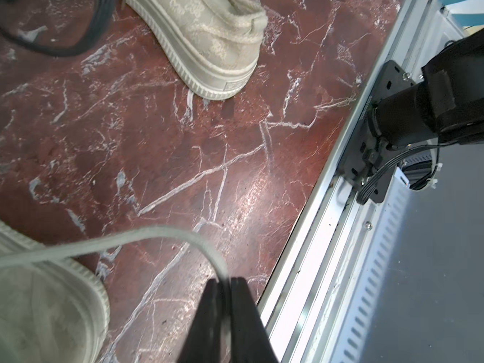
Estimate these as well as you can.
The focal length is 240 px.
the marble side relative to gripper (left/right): left
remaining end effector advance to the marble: 128 mm
